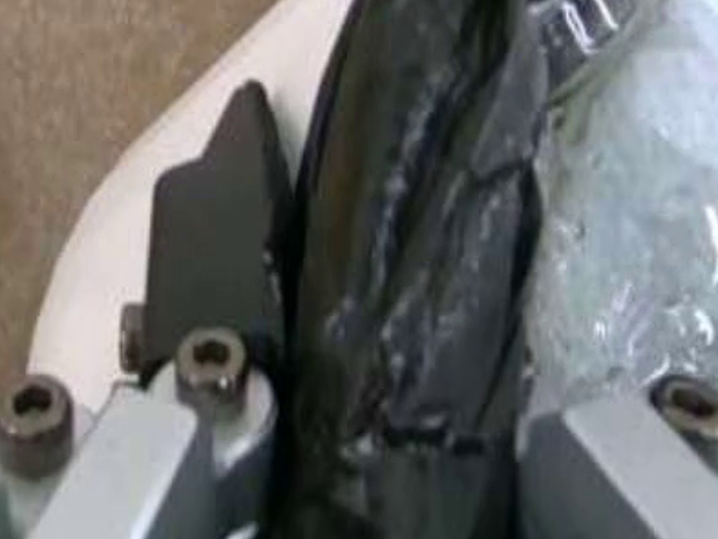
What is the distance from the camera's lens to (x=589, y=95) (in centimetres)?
14.7

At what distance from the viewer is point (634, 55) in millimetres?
145

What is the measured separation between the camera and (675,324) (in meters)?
0.159

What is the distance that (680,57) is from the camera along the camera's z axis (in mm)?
145
